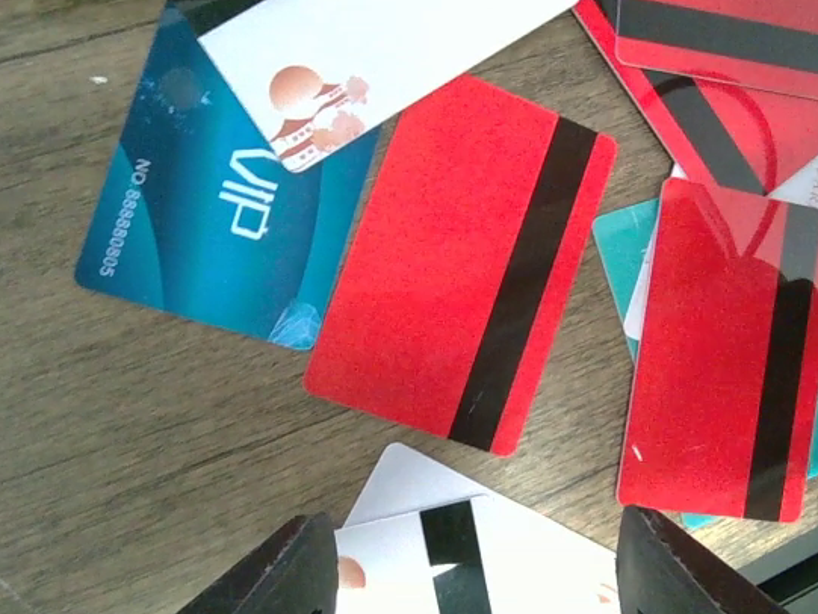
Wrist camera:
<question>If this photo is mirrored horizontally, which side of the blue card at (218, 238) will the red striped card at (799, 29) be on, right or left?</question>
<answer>left</answer>
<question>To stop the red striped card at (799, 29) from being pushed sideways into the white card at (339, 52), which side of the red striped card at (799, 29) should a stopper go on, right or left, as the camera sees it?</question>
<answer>left</answer>
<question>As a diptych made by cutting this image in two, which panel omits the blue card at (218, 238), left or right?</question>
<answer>right</answer>
